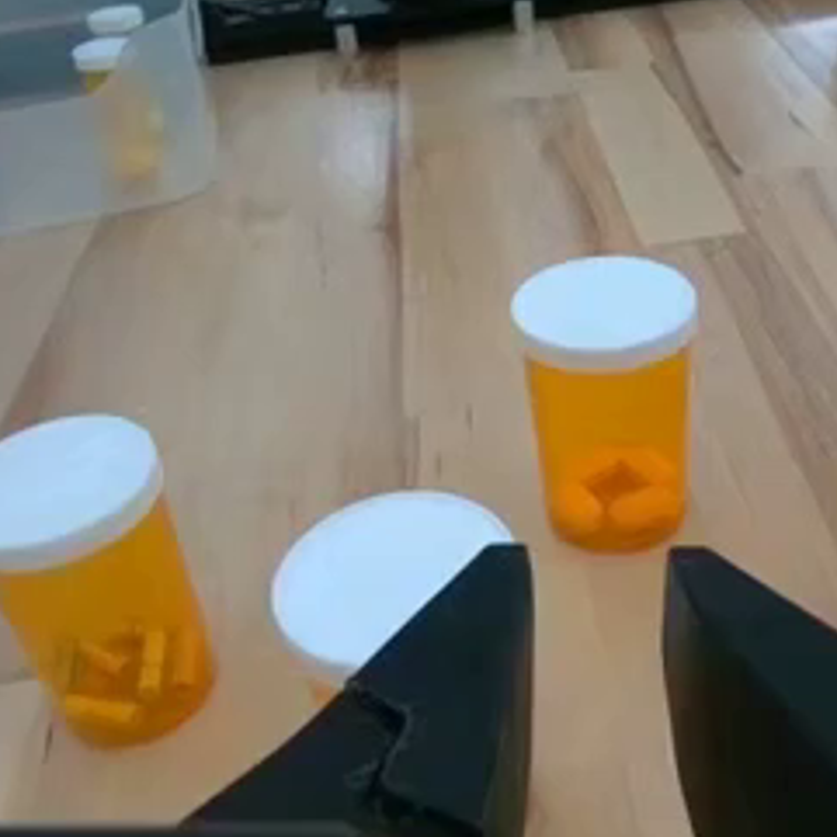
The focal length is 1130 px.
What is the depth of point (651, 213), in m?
0.466
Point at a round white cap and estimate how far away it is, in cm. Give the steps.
Position in the image: (390, 547)
Endpoints: (286, 638), (454, 498)
Span in the image = sqrt((454 - 286)^2 + (638 - 498)^2) = 219 px
Actual span ≈ 4.1 cm
Distance from the camera = focal length * actual span / span in the image = 1130 * 4.1 / 219 = 21.2 cm
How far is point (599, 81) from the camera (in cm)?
60.1
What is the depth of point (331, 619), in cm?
19.2
